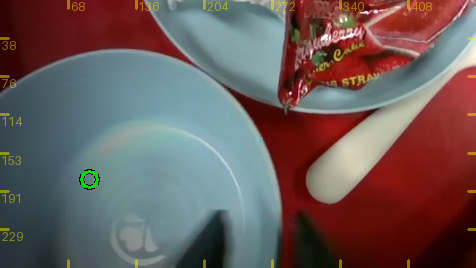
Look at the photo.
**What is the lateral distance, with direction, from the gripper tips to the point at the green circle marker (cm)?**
7.5 left

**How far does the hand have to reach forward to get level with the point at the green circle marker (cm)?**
4.5

